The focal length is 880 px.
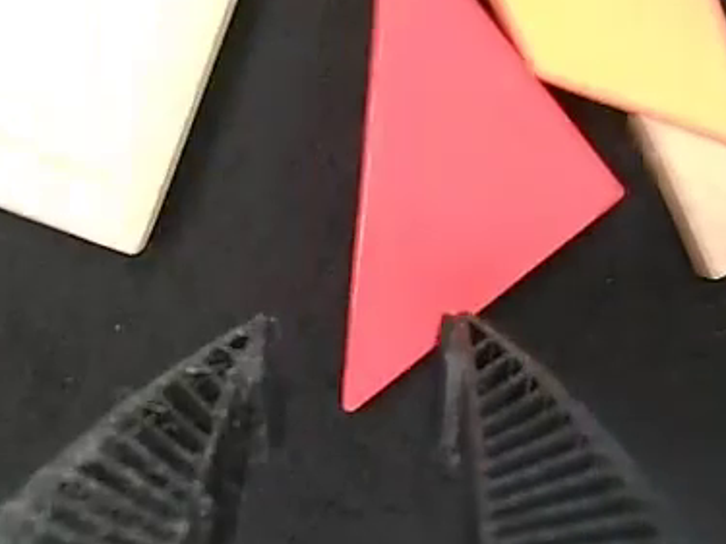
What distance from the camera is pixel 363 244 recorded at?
0.554 ft

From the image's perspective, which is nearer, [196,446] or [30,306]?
[196,446]

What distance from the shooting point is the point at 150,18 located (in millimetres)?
159

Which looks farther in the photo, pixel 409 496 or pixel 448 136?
pixel 409 496

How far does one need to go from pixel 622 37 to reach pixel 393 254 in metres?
0.06

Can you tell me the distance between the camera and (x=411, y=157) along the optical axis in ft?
0.54

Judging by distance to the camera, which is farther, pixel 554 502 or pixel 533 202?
pixel 533 202

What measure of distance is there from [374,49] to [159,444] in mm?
89

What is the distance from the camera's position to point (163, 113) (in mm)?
162

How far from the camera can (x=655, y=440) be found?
7.40 inches

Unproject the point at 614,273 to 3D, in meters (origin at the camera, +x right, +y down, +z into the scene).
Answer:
(0.051, 0.000, 0.179)

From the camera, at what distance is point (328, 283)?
0.17m

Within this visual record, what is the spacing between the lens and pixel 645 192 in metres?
0.18

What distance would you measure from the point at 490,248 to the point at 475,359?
5.1 centimetres

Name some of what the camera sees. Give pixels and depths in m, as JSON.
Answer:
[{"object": "red triangle", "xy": [455, 188], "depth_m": 0.167}]

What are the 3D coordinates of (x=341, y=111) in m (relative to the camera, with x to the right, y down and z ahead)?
(-0.004, -0.031, 0.168)

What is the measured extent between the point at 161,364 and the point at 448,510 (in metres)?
0.07

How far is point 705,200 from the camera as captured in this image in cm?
17.2
